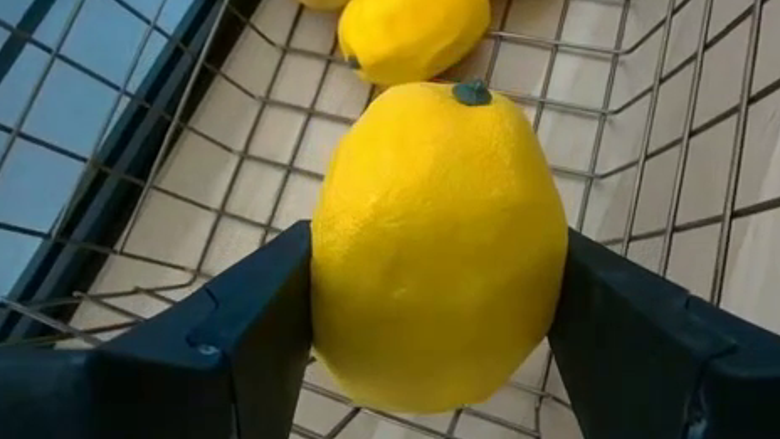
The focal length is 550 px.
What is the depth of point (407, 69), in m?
0.218
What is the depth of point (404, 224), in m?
0.082
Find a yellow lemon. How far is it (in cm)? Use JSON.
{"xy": [441, 243], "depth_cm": 8.2}
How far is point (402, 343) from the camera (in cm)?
8.6
